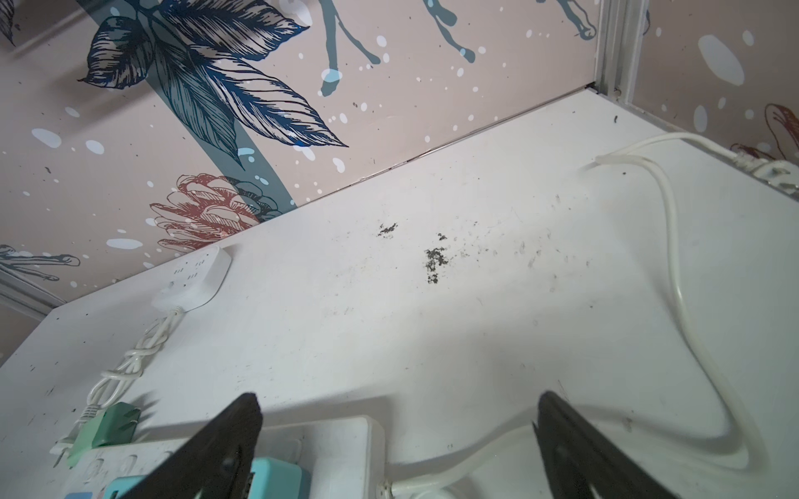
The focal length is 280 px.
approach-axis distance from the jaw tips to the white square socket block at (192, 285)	276 mm
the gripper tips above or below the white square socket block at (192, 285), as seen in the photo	Below
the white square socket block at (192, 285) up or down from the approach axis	Down
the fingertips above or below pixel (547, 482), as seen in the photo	Above
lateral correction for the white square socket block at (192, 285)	Left
